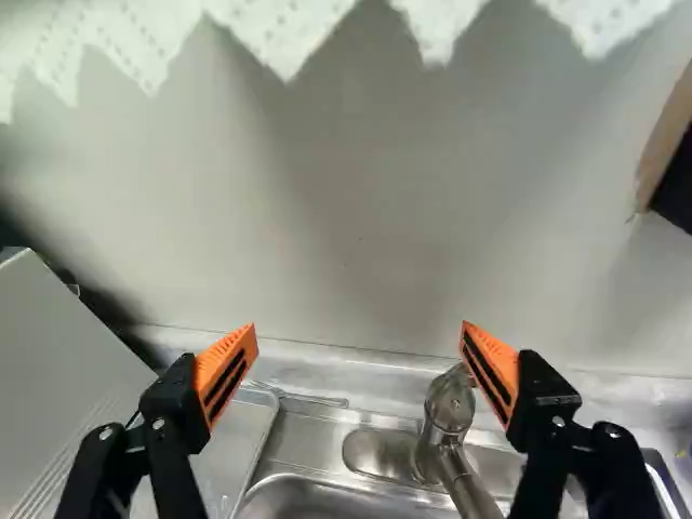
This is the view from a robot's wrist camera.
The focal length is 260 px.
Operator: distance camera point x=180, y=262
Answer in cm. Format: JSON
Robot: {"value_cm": 36.1}
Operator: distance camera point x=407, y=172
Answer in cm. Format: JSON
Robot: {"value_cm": 22.9}
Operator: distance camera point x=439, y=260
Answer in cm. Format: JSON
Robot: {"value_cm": 28.1}
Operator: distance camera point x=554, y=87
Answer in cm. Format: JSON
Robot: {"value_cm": 17.4}
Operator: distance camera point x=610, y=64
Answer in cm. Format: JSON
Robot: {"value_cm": 16.0}
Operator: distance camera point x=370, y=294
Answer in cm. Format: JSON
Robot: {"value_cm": 33.3}
